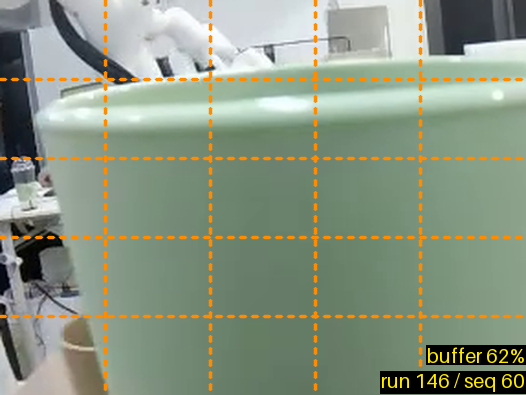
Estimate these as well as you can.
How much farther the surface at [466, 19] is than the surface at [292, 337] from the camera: 5589 mm.
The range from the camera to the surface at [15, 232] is 2541 mm.
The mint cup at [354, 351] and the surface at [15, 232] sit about 2682 mm from each other.
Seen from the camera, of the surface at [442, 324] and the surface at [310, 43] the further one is the surface at [310, 43].
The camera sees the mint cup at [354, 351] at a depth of 62 mm.
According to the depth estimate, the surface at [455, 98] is 55 mm from the camera.
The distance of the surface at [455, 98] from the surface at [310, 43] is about 5651 mm.
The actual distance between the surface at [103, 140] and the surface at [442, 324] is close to 37 mm.
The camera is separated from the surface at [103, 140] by 62 mm.
